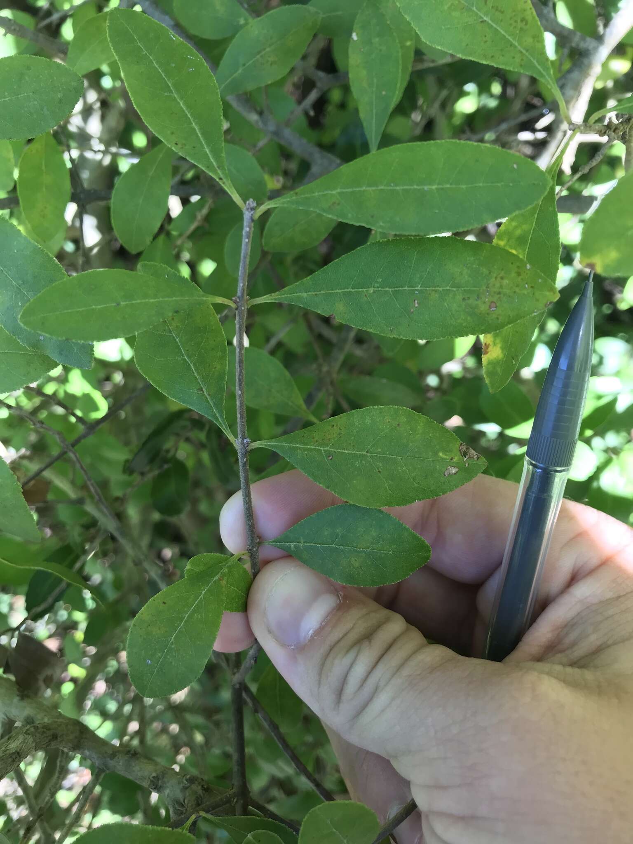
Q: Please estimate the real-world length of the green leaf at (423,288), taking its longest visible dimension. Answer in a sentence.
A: The longest side of the green leaf at (423,288) is approximately 6 cm.
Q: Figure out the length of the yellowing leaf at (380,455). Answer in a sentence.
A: The real-world length of the yellowing leaf at (380,455) comes to approximately 5 cm.
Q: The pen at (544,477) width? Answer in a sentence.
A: Edge to edge, the pen at (544,477) spans 1 cm.
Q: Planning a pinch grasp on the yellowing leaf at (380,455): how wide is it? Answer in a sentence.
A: The estimated width of the yellowing leaf at (380,455) is 2 cm.
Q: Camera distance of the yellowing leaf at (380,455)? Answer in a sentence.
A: The yellowing leaf at (380,455) lies at roughly 19 cm from the camera.
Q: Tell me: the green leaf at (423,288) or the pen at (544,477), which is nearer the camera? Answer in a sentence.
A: The nearer to the camera, of the green leaf at (423,288) and the pen at (544,477), is the green leaf.
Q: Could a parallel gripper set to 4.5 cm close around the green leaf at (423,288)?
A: Yes.
